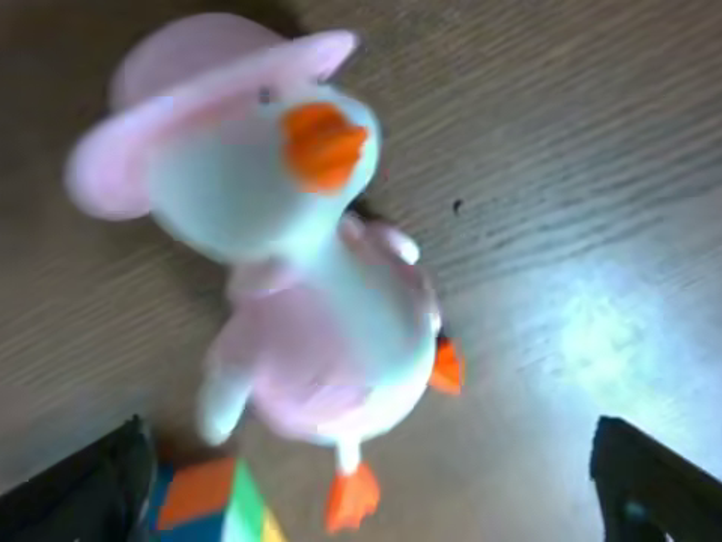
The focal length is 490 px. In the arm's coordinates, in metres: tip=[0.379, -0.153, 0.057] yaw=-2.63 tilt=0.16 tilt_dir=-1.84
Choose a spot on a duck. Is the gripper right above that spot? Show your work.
Duck: pixel (306, 286)
Going straight down, the gripper lands at: (354, 409)
Gap right in the picture ≈ -0.010 m
Gap up in the picture ≈ 0.027 m
Picture right, in the arm's axes = (cos(yaw), sin(yaw)) = (cos(-2.63), sin(-2.63)) = (-0.872, -0.490)
Picture up, in the arm's axes = (-sin(yaw), cos(yaw)) = (0.490, -0.872)
Move = gap right * picture right + gap up * picture up = -0.010 * (-0.872, -0.490) + 0.027 * (0.490, -0.872) = (0.022, -0.019) m
Target = tip + move = (0.379, -0.153) + (0.022, -0.019) = (0.401, -0.172) m
Length of the move = sqrt(0.022^2 + (-0.019)^2) = 0.029 m
Lined up (within 0.02 m)? 0.029 >= 0.02, so no
